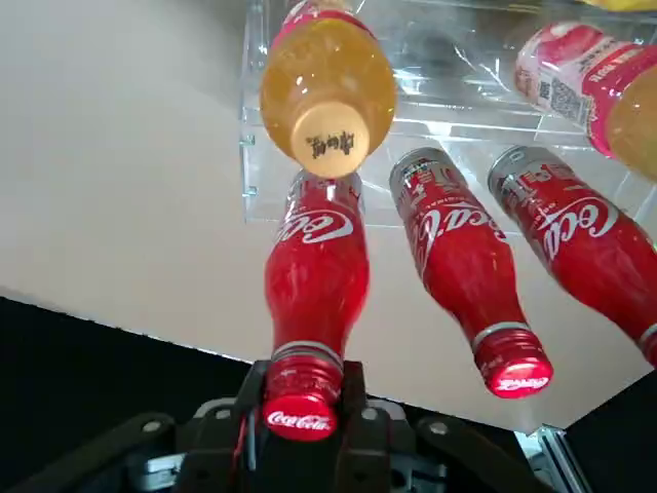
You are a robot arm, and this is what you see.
If the photo were read like a map with north at the top, which of the cola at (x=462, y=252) or the red cap at (x=514, y=365) would be further north? Answer: the cola
If a gripper carried one of them right in front of its camera, which would leave more of the scene visible, the cola or the red cap at (x=514, y=365)? Answer: the red cap
Photographed from the same distance, which would take up more pixels in the image, the cola or the red cap at (x=514, y=365)? Answer: the cola
With y measured downward from the top of the image, whose center has the higher y number, the red cap at (x=514, y=365) or the cola? Answer: the red cap
